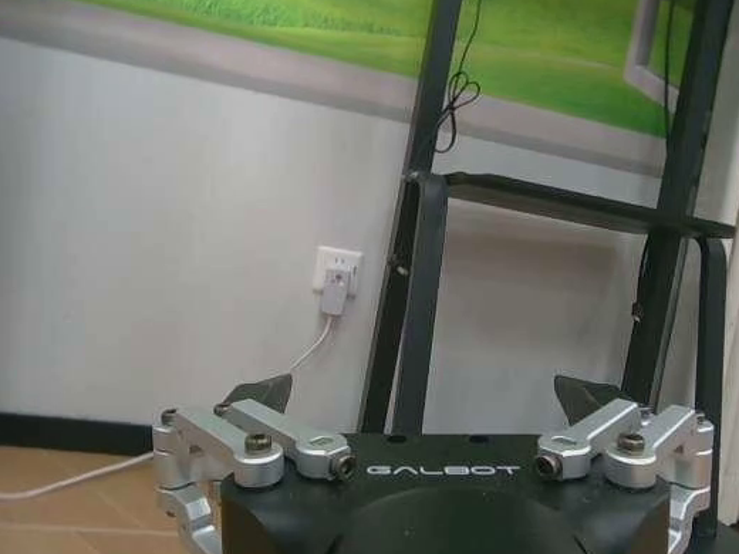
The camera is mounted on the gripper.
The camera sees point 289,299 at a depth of 105 centimeters.
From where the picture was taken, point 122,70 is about 96 centimeters away.
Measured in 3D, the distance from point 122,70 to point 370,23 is 44 centimeters.
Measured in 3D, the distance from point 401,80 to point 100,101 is 53 centimeters.
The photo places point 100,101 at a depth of 96 centimeters.
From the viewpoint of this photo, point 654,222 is 85 centimeters away.
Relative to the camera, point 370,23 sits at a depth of 101 centimeters.
